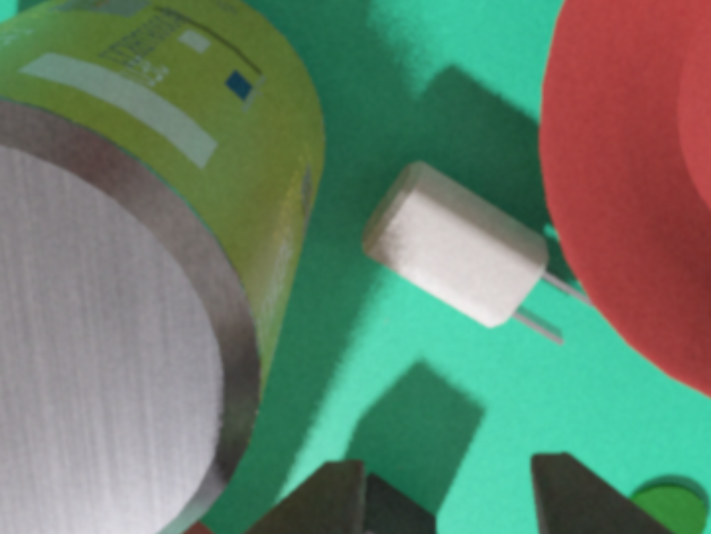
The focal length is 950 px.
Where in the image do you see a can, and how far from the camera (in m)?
[60,280], 0.121 m

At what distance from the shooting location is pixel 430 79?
0.716 ft

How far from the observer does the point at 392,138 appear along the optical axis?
0.738 ft

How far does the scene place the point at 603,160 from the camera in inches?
8.22

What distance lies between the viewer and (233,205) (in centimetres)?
13.3

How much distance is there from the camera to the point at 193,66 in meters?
0.157

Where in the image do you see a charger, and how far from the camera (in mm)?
(461, 249), 218 mm

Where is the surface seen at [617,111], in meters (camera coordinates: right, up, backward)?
(0.059, 0.035, -0.206)

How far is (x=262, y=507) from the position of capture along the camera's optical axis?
272 mm

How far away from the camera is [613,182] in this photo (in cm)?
21.2

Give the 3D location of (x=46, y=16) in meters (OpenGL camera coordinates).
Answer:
(-0.050, 0.041, -0.160)

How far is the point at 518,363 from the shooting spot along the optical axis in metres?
0.249

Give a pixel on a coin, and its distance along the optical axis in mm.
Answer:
(674, 509), 264 mm
